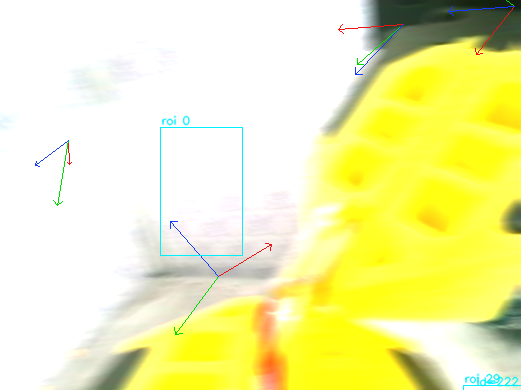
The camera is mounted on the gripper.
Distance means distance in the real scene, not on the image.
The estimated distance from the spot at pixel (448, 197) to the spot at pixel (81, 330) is 76 cm.
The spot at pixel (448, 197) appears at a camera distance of 6 cm.
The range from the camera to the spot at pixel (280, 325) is 7 cm.
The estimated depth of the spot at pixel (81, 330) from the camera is 65 cm.
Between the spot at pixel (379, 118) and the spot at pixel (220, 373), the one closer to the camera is the spot at pixel (220, 373).
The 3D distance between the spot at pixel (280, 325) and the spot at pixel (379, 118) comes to 5 cm.
